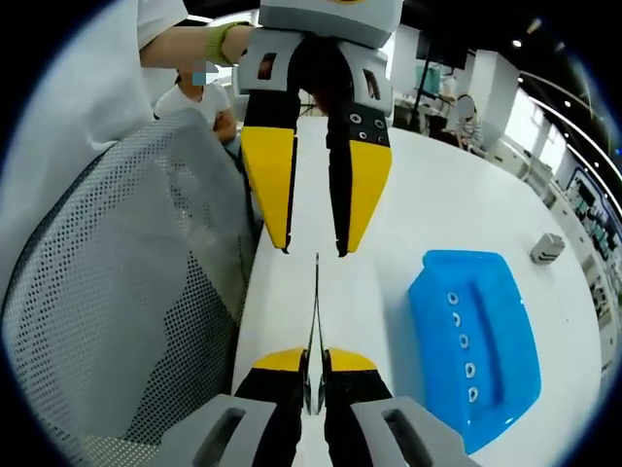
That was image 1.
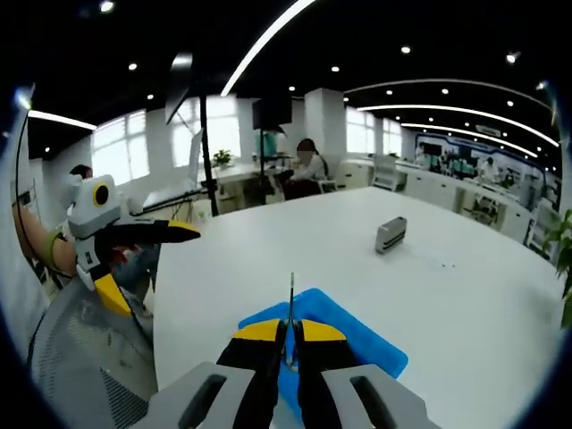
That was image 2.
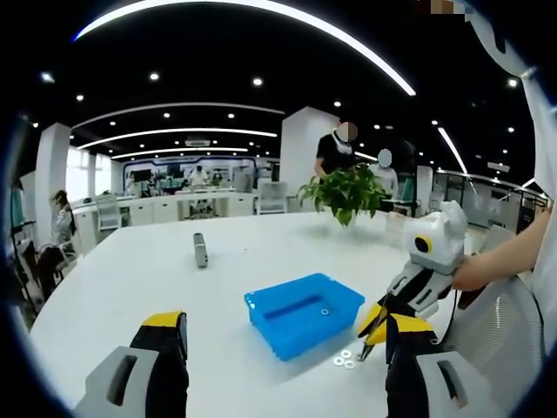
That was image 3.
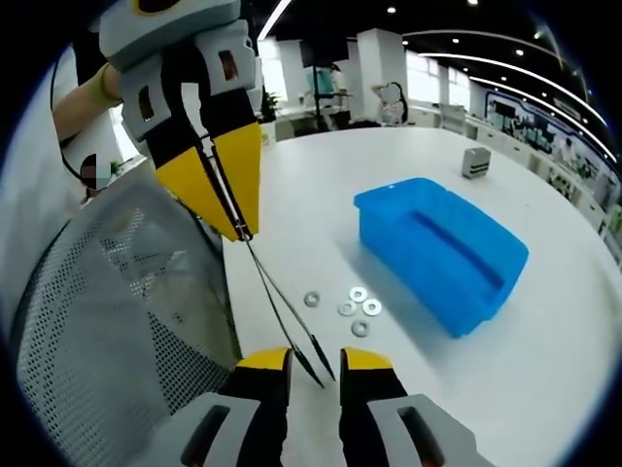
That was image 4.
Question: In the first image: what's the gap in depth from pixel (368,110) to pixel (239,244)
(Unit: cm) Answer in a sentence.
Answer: Depth difference is 12.2 centimetres.

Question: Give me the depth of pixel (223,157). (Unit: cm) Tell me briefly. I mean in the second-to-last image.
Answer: About 483.7 centimetres.

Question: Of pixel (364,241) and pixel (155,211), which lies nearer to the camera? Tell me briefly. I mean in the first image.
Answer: pixel (155,211)

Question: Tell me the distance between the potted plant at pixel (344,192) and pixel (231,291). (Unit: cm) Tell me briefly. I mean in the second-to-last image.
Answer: Estimated: 53.8 centimetres.

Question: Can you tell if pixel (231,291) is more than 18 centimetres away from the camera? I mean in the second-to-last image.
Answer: Yes.

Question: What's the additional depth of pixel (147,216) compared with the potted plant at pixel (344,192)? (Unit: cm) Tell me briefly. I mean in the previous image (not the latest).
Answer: 129.7 centimetres farther.

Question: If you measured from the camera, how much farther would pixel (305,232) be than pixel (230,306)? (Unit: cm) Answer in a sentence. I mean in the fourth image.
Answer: The gap is 6.9 centimetres.

